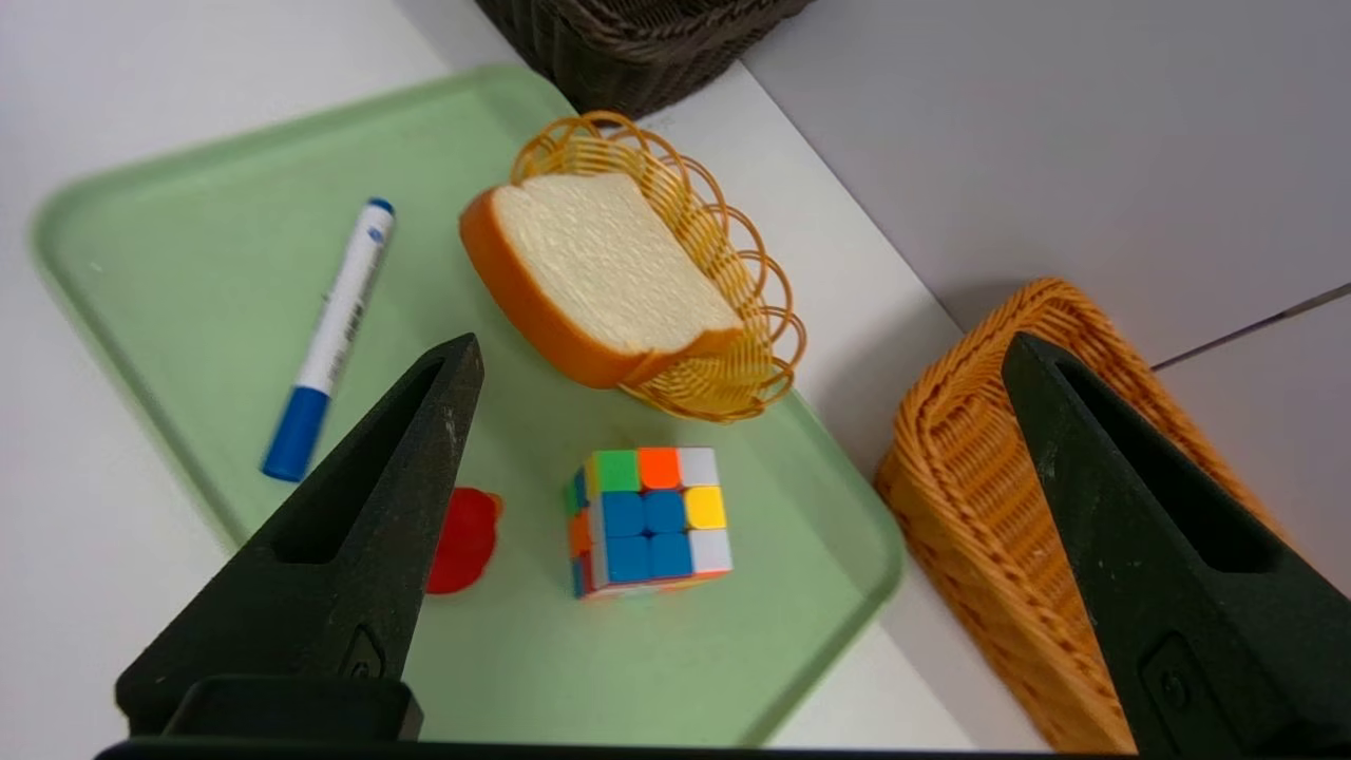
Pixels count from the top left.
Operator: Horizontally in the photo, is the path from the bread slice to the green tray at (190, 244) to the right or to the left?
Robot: Left
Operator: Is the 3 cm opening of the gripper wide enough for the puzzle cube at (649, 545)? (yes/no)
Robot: No
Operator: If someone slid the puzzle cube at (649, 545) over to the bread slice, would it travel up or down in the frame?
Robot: Up
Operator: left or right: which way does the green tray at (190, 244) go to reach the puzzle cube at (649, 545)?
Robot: Right
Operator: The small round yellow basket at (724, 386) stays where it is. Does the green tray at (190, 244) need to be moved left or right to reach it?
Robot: Right
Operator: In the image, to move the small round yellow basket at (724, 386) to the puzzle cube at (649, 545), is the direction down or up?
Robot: Down
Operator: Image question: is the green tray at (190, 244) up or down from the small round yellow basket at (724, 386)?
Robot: Up
